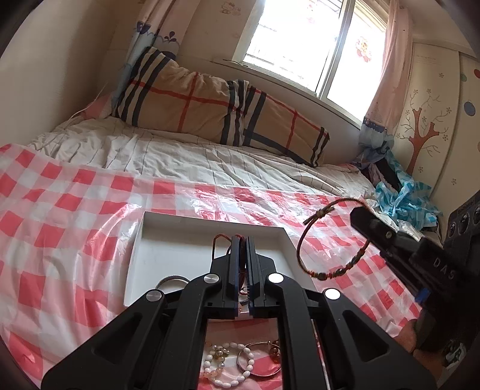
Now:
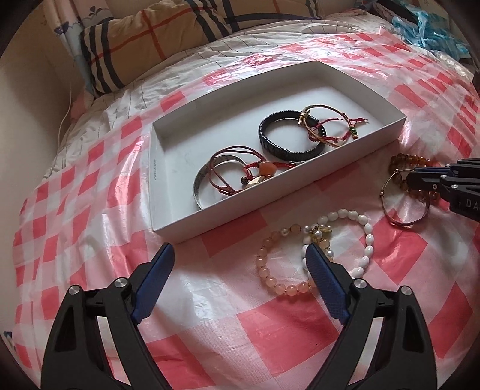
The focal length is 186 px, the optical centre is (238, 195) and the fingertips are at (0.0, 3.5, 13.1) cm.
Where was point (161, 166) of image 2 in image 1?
[137, 250]
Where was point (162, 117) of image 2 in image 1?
[154, 213]
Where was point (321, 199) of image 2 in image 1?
[231, 332]
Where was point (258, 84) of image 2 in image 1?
[231, 229]
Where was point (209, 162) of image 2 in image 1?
[172, 276]
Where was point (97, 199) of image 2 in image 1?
[74, 232]
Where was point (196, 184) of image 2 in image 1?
[157, 286]
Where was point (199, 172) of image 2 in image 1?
[162, 279]
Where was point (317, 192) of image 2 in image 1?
[231, 328]
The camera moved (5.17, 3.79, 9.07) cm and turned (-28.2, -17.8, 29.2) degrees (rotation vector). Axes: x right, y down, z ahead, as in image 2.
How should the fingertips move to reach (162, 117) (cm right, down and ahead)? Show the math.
Match in image 1: (154, 213)
Lens distortion: too large to triangulate
Depth by eye ≈ 24.0 cm
Right of the camera ≈ -11.2 cm
Down from the camera ≈ -11.5 cm
From the fingertips = (right, down, depth) - fingertips = (-11.2, -11.5, 24.0) - (0.0, 3.5, 13.1) = (-11.2, -15.0, 10.9) cm
Between the fingers? no
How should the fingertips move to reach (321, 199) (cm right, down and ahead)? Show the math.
Match in image 1: (231, 332)
Lens distortion: too large to triangulate
Depth by eye ≈ 15.1 cm
Right of the camera ≈ 7.2 cm
Down from the camera ≈ 0.3 cm
From the fingertips = (right, down, depth) - fingertips = (7.2, 0.3, 15.1) - (0.0, 3.5, 13.1) = (7.2, -3.2, 2.0) cm
Between the fingers? no
